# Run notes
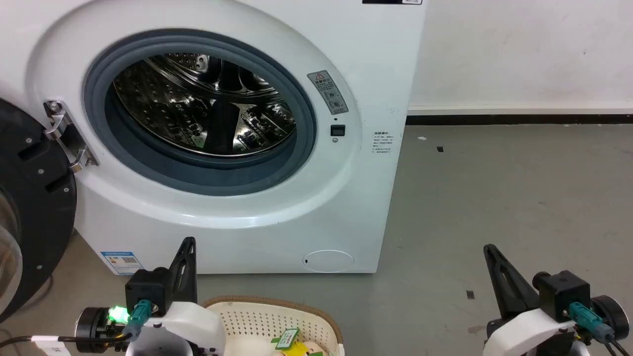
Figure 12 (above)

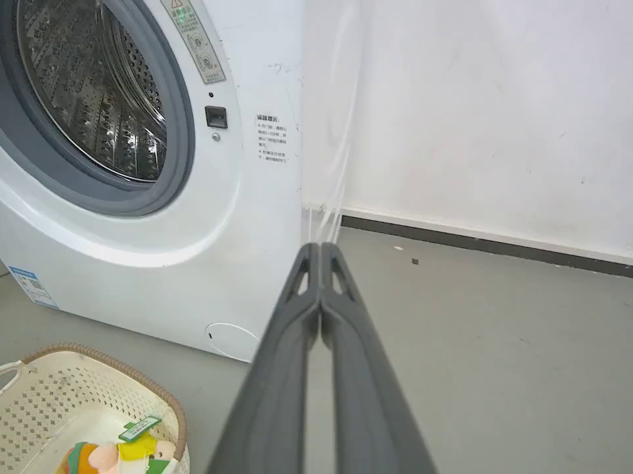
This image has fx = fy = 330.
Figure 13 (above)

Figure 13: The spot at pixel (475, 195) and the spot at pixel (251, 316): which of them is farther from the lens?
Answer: the spot at pixel (475, 195)
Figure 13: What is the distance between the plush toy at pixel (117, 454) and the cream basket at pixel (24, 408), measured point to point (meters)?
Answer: 0.182 m
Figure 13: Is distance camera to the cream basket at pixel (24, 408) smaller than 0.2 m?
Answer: no
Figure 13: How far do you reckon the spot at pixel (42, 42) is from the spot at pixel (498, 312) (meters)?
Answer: 1.008 m
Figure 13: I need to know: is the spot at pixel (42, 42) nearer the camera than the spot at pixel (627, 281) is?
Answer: yes
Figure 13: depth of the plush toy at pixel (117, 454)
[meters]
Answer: 0.428 m
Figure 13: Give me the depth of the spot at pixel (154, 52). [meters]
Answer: 0.312 m
